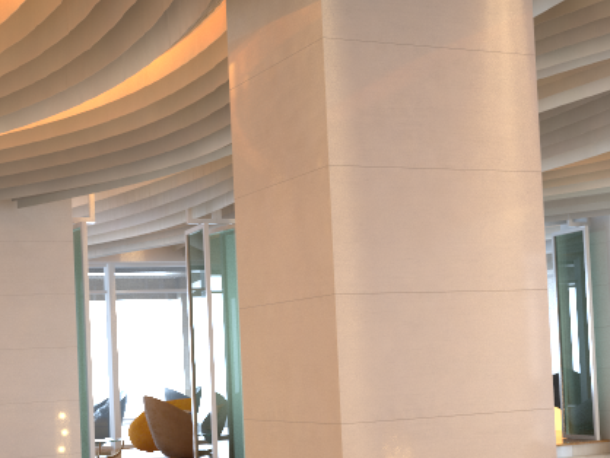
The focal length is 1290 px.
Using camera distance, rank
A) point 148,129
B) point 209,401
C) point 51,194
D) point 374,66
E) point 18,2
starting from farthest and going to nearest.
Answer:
point 209,401 → point 51,194 → point 148,129 → point 18,2 → point 374,66

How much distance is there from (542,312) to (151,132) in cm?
615

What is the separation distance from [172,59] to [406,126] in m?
4.33

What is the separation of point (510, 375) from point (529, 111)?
1.40 meters

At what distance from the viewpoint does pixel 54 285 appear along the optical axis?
50.5ft

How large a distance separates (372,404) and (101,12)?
3.45 metres

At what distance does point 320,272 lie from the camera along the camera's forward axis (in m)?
6.37

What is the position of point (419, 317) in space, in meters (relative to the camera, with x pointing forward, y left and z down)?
(6.40, -0.57, 0.44)

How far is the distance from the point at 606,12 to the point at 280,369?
10.8 feet

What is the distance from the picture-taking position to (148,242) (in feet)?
67.8

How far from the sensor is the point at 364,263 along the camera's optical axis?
631 centimetres

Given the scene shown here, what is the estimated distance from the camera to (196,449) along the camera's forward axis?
1713 centimetres

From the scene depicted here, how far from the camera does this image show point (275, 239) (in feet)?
22.6

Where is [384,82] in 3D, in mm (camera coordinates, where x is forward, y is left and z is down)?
(6474, -398, -727)

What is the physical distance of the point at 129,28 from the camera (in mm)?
8288

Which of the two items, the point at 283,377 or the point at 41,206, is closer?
the point at 283,377

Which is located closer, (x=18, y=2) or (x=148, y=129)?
(x=18, y=2)

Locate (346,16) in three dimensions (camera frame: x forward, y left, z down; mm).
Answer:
(6425, -208, -1040)

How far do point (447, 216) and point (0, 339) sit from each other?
9.59 metres

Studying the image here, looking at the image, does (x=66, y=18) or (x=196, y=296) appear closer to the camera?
(x=66, y=18)

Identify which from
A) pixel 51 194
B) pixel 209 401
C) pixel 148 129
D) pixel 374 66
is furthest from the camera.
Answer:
pixel 209 401

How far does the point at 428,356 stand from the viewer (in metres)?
6.40

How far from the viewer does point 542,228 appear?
6.77 metres
